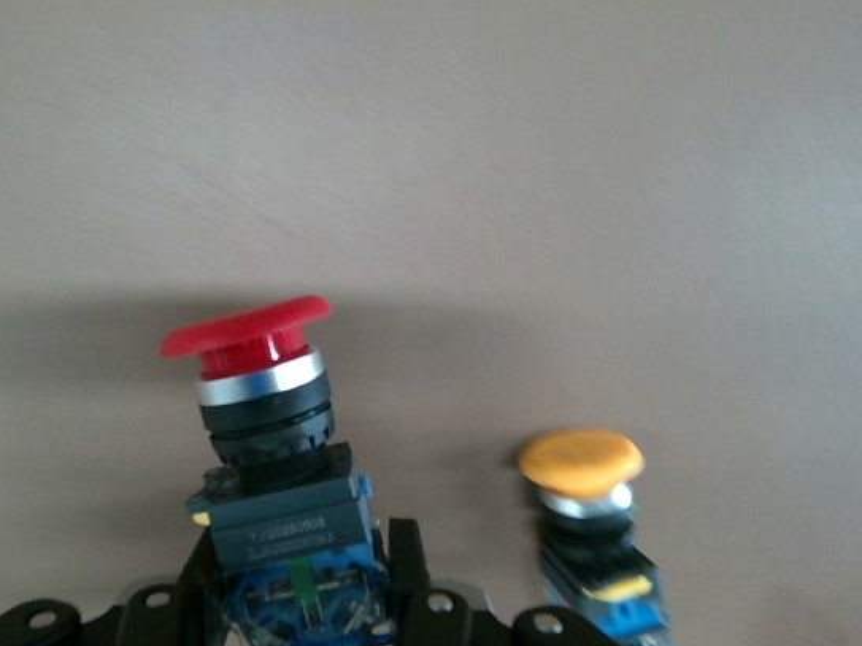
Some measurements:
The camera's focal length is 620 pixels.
the yellow button at 578,464 range from camera (inches) ... 8
